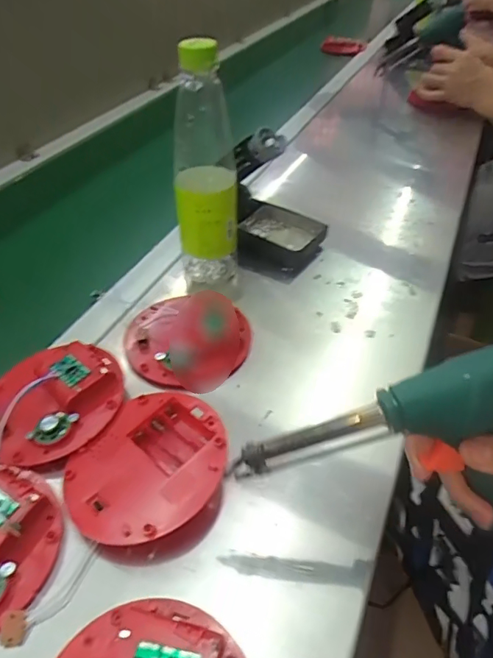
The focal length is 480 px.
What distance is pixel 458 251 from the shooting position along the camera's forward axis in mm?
1006

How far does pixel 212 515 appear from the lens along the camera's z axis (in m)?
0.37

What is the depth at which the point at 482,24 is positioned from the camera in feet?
5.97

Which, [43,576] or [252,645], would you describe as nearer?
[43,576]

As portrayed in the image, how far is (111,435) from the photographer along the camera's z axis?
0.38 metres

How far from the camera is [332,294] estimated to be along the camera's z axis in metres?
0.53

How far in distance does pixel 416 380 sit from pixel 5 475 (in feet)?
0.96

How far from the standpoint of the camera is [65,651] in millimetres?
276

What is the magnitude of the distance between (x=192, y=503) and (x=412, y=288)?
0.35 meters

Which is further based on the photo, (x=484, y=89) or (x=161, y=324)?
(x=484, y=89)

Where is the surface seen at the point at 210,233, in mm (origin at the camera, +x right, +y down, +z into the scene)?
(-37, -99, 498)

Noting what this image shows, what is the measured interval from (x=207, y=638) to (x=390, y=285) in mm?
393

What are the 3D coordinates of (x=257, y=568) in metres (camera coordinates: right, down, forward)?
(0.009, 0.197, 0.395)

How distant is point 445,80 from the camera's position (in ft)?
3.14

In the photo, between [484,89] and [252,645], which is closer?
[252,645]

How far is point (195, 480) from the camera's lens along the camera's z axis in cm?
33.1

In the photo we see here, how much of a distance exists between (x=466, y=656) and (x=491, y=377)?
33.6 centimetres

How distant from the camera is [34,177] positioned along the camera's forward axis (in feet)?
2.58

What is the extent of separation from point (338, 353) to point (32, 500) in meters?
0.29

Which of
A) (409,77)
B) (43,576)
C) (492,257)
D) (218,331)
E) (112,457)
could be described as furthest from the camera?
(409,77)

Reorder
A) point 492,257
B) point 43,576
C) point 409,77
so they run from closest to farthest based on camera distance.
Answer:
1. point 43,576
2. point 492,257
3. point 409,77

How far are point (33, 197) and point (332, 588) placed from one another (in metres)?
0.73

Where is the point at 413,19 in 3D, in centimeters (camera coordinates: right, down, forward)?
(45.5, -84.5, 131.3)
